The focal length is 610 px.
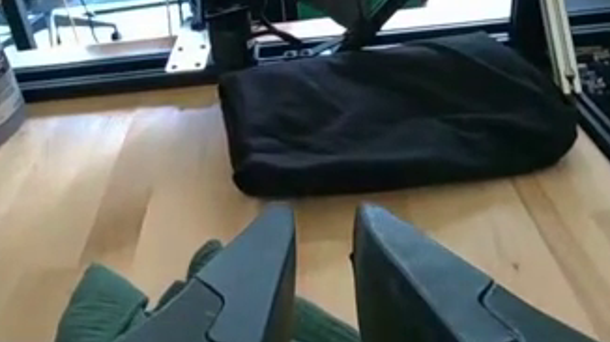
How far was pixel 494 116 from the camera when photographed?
1.886ft

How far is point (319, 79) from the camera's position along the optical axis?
661 mm

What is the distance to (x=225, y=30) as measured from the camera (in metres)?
0.71

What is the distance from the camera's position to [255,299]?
0.07 m

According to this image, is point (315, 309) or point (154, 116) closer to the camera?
point (315, 309)

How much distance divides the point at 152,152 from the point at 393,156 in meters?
0.26

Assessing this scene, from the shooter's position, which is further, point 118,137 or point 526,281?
point 118,137

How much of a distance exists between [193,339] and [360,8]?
12.19 inches

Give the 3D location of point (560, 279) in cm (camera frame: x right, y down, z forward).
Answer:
(18.0, 7.6, 45.3)

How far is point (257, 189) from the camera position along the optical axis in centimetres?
54.4

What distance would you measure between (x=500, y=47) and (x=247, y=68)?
27.4cm

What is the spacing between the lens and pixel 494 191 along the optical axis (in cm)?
54.0

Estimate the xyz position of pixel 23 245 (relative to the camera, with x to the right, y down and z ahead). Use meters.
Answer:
(-0.252, 0.067, 0.526)

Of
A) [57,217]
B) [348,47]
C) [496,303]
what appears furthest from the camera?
[348,47]

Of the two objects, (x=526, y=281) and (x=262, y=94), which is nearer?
(x=526, y=281)

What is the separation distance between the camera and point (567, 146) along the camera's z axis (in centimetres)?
55.4

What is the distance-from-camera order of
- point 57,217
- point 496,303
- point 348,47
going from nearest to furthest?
1. point 496,303
2. point 57,217
3. point 348,47

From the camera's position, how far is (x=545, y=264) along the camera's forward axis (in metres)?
0.47

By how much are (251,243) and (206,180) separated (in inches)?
19.86

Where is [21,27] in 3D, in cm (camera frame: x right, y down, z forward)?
(-109.9, -55.6, 222.3)

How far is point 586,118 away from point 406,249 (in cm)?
58.2

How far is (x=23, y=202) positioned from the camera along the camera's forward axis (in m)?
0.58

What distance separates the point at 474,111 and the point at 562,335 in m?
0.55
